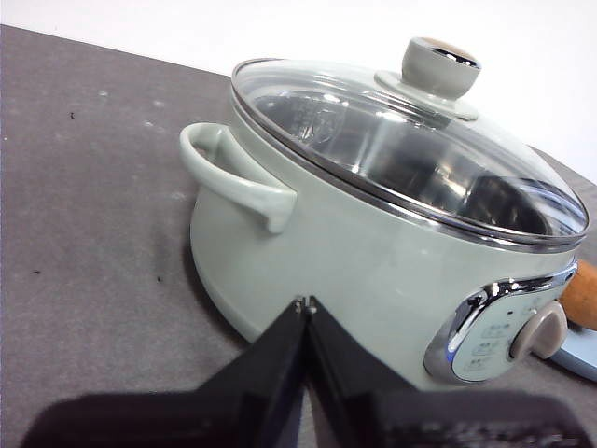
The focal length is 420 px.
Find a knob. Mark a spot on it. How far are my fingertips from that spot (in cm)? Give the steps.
Where the fingertips would meet: pixel (305, 310), depth ≈ 13.3 cm
Knob: pixel (436, 67), depth ≈ 24.0 cm
Forward = object depth − fingertip depth = 24.0 − 13.3 = 10.7 cm
Right of the fingertips ≈ 7.4 cm
Down from the fingertips ≈ -11.6 cm
Total distance = √(forward² + right² + down²) = √(10.7² + 7.4² + (-11.6)²) = 17.4 cm
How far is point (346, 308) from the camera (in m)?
0.208
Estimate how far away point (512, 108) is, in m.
1.020
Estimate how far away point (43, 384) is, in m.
0.208
